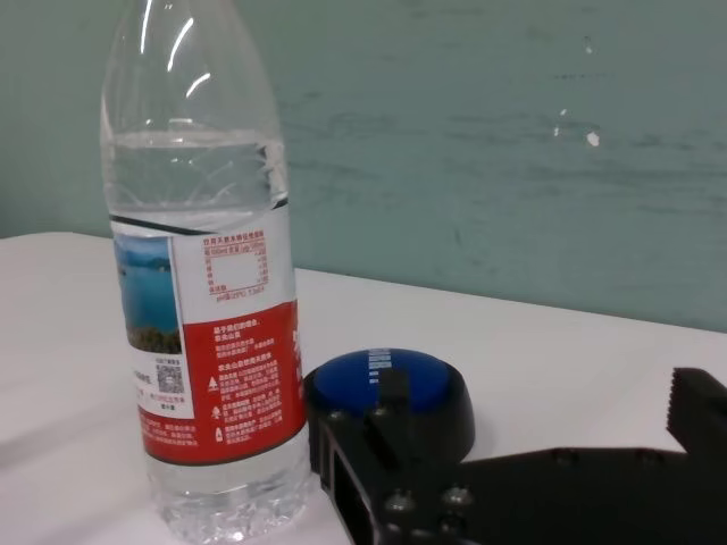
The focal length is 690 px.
The estimated depth of the bottle at (206, 285) from the camera is 23.2 centimeters.
Of the surface at (621, 259) and the surface at (383, 248), nearest the camera position is the surface at (621, 259).
The surface at (113, 274) sits 68.8 centimeters from the camera.
